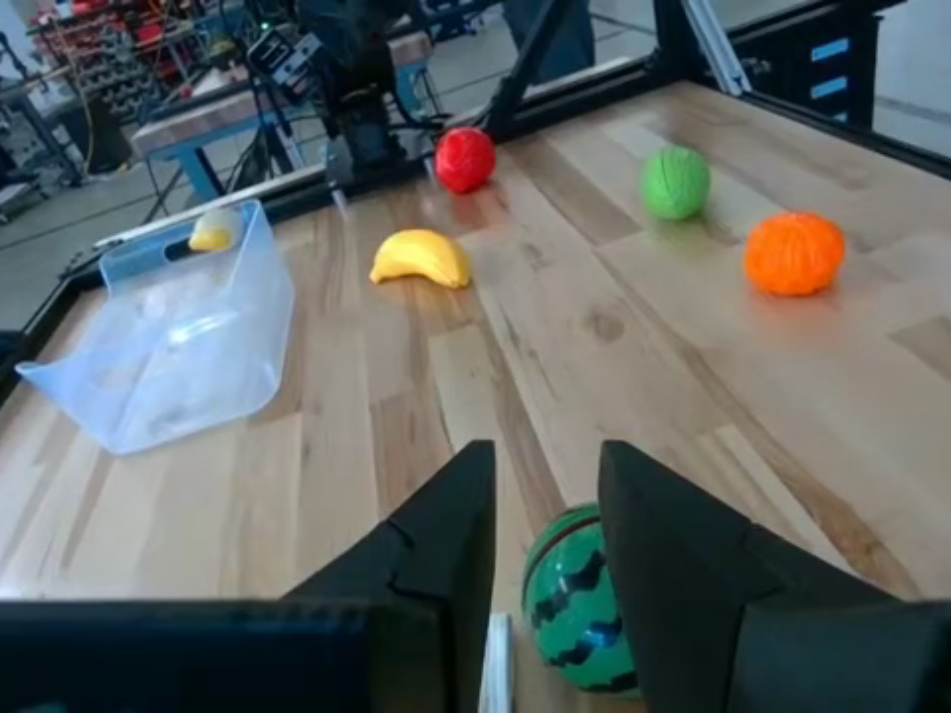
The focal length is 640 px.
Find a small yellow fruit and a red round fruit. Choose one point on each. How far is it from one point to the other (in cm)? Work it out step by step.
Small yellow fruit: pixel (419, 254), depth ≈ 49.9 cm
Red round fruit: pixel (466, 149), depth ≈ 62.1 cm
Offset in the image plane ≈ 12.6 cm
Depth offset = 62.1 − 49.9 = 12.2 cm
Distance = √(offset in the image plane² + depth offset²) = √(12.6² + 12.2²) = 17.5 cm
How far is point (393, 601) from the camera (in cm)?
5.8
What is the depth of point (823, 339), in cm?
33.6
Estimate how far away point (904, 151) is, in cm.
46.2
